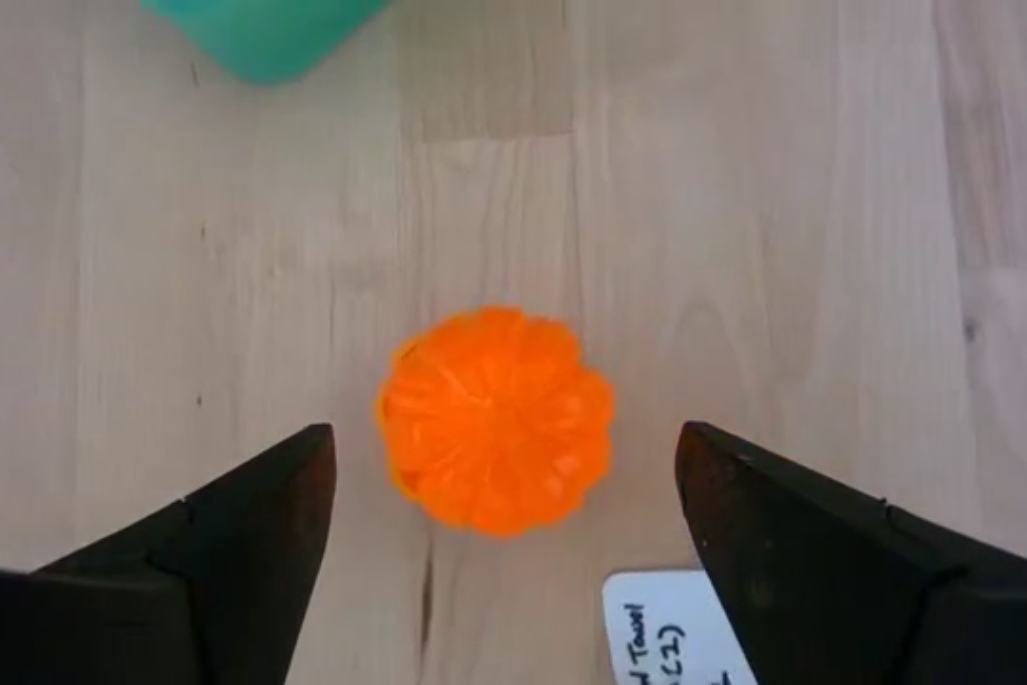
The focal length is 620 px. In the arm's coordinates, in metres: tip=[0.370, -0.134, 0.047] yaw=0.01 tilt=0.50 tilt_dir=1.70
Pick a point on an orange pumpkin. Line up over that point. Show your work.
Orange pumpkin: pixel (495, 406)
Spot straight below the gripper: (490, 453)
Offset right in the picture ≈ 0.001 m
Offset up in the picture ≈ 0.010 m
Picture right, in the arm's axes = (cos(yaw), sin(yaw)) = (cos(0.01), sin(0.01)) = (1.000, 0.010)
Picture up, in the arm's axes = (-sin(yaw), cos(yaw)) = (-0.010, 1.000)
Move = offset right * picture right + offset up * picture up = 0.001 * (1.000, 0.010) + 0.010 * (-0.010, 1.000) = (0.001, 0.010) m
Goal = tip + move = (0.370, -0.134) + (0.001, 0.010) = (0.371, -0.124) m
Length of the move = sqrt(0.001^2 + 0.010^2) = 0.010 m
Lined up before moving (within 0.02 m)? 0.010 < 0.02, so yes
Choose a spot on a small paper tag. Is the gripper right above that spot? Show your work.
Small paper tag: pixel (672, 640)
Spot straight below the gripper: (490, 453)
Offset right in the picture ≈ 0.041 m
Offset up in the picture ≈ -0.041 m
Picture right, in the arm's axes = (cos(yaw), sin(yaw)) = (cos(0.01), sin(0.01)) = (1.000, 0.010)
Picture up, in the arm's axes = (-sin(yaw), cos(yaw)) = (-0.010, 1.000)
Move = offset right * picture right + offset up * picture up = 0.041 * (1.000, 0.010) + (-0.041) * (-0.010, 1.000) = (0.041, -0.041) m
Goal = tip + move = (0.370, -0.134) + (0.041, -0.041) = (0.411, -0.175) m
Length of the move = sqrt(0.041^2 + (-0.041)^2) = 0.058 m
Lined up (within 0.02 m)? 0.058 >= 0.02, so no
